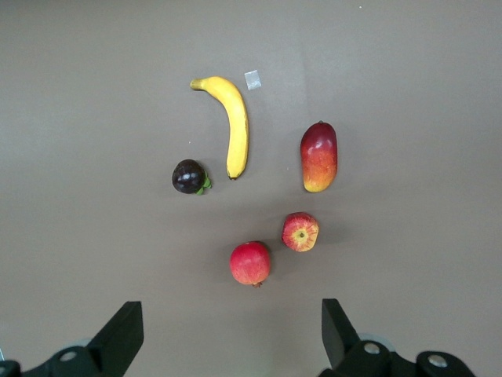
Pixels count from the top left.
The red fruit near (249, 259) sideways from the fingers: how far? [cm] Positive means right.
+0.3
how much further does the gripper need to advance to be level with the apple near (300, 229)
[cm]
36.5
Gripper-to-banana near (218, 86) alignment offset, please. [cm] Count right and down as positive.
[-5.1, -21.1]
